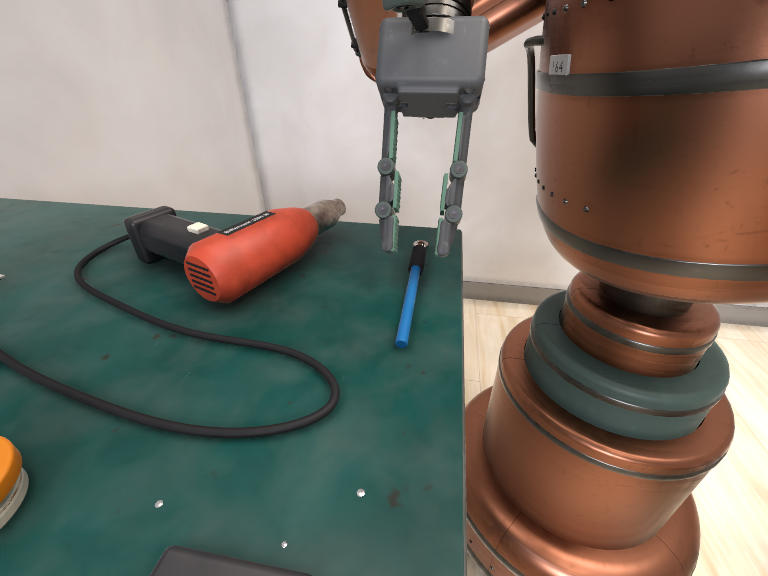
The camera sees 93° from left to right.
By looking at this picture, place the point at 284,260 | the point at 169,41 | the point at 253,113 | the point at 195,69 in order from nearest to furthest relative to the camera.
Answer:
1. the point at 284,260
2. the point at 169,41
3. the point at 195,69
4. the point at 253,113

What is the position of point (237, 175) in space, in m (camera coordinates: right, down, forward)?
(-0.561, -0.431, 1.399)

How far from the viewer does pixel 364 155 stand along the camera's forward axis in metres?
1.44

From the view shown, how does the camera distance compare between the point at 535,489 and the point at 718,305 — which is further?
the point at 718,305

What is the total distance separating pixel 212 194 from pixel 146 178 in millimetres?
287

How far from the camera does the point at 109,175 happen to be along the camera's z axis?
34.24 inches

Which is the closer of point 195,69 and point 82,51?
point 82,51

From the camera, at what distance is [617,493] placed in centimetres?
57.4

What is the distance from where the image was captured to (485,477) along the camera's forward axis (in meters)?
0.78

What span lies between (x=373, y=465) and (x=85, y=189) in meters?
0.95

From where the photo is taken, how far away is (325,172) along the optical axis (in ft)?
4.92

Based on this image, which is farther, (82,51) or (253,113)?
(253,113)

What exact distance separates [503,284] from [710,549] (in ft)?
3.37

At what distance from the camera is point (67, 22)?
0.74 m

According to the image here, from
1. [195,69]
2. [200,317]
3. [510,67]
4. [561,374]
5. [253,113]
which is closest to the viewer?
[200,317]

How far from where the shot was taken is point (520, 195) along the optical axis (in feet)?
4.64

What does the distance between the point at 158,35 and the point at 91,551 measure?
4.007 feet

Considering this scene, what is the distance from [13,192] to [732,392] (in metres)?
2.01

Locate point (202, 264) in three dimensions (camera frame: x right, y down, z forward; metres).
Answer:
(-0.150, -0.019, 0.303)

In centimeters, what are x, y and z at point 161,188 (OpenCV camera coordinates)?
(-62.8, -28.1, 103.2)

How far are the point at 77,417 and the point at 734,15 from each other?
1.748 feet

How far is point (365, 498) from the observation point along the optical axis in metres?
0.19

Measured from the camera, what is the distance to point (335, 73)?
1299 millimetres
